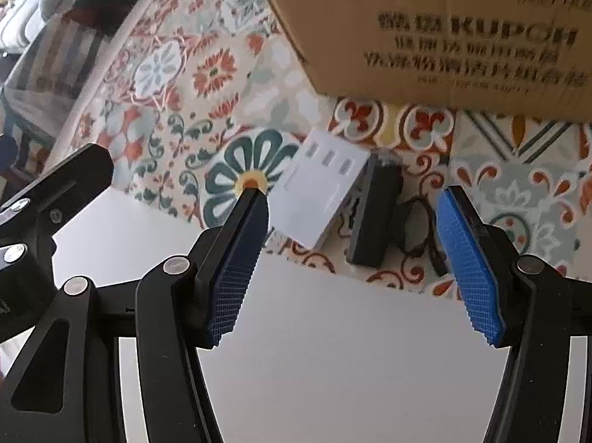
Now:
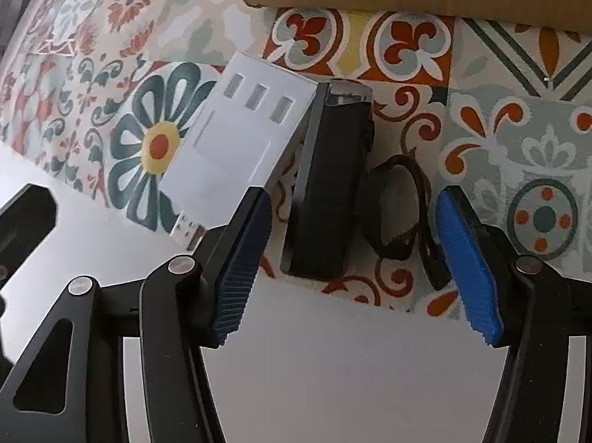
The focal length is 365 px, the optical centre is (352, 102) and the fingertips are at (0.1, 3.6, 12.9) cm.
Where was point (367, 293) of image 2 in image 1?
[395, 281]
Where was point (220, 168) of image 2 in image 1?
[304, 203]
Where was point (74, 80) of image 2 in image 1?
[164, 130]
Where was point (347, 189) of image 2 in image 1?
[385, 216]
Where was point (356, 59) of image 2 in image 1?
[392, 135]
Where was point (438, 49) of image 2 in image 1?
[445, 130]
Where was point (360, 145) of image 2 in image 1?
[394, 190]
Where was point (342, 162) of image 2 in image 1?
[383, 201]
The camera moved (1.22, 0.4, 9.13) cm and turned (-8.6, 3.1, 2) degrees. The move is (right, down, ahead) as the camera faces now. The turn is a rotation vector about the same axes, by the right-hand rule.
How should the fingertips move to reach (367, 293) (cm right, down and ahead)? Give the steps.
Same point in image 1: (395, 281)
Lens distortion: too large to triangulate
Depth by eye ≈ 12.6 cm
Right of the camera ≈ 0.6 cm
Down from the camera ≈ 7.3 cm
Offset = (right, down, depth) - fingertips = (0.6, 7.3, 12.6) - (0.1, 3.6, 12.9) = (0.5, 3.7, -0.3) cm
Between the fingers? no
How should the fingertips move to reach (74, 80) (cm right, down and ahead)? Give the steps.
Same point in image 1: (164, 130)
Lens distortion: too large to triangulate
Depth by eye ≈ 21.5 cm
Right of the camera ≈ -20.8 cm
Down from the camera ≈ -1.7 cm
Offset = (right, down, depth) - fingertips = (-20.8, -1.7, 21.5) - (0.1, 3.6, 12.9) = (-20.9, -5.3, 8.6) cm
Between the fingers? no
